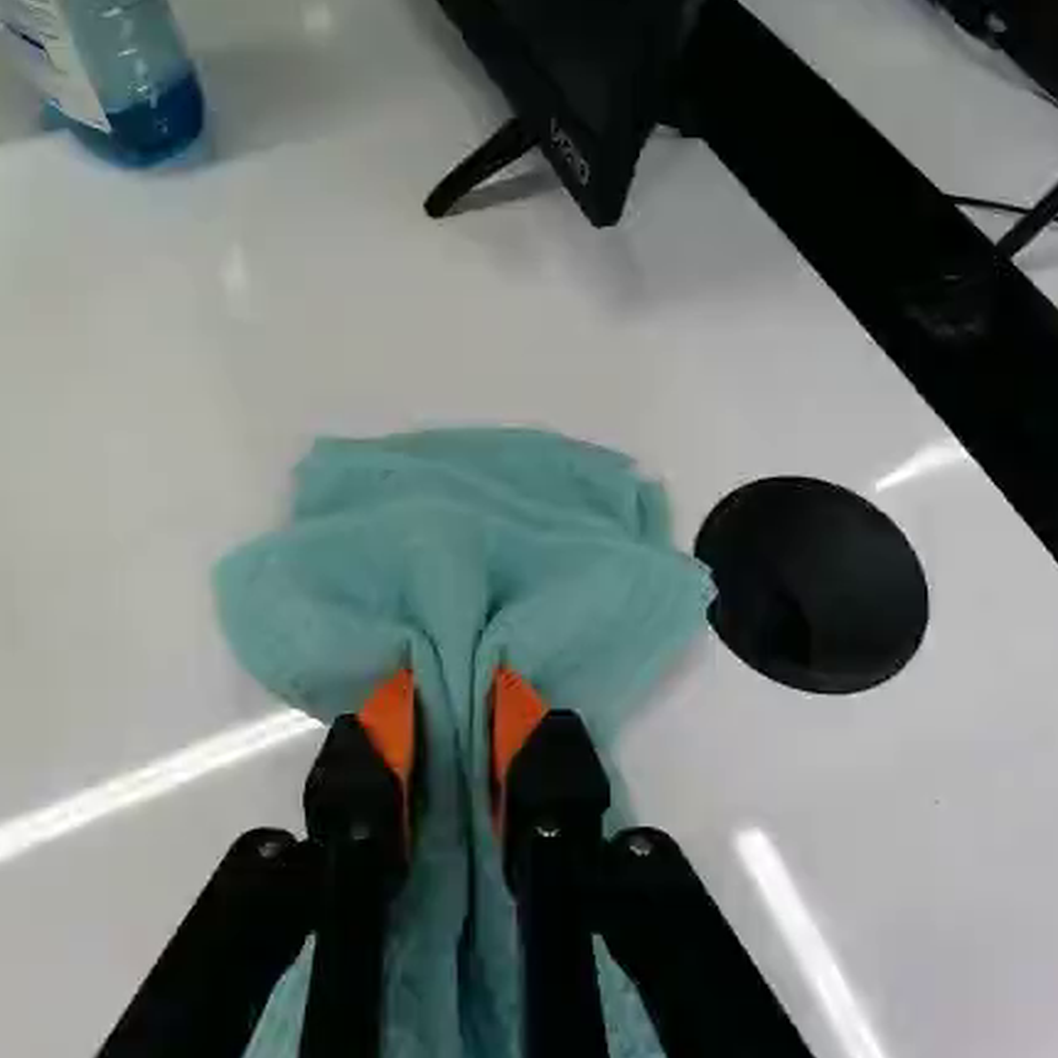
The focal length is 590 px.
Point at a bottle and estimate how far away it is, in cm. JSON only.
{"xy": [97, 43], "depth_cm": 25.2}
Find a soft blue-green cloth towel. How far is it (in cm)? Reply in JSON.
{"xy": [449, 557], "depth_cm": 21.1}
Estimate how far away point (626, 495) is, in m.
0.232
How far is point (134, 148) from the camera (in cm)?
29.5
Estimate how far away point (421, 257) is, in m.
0.286
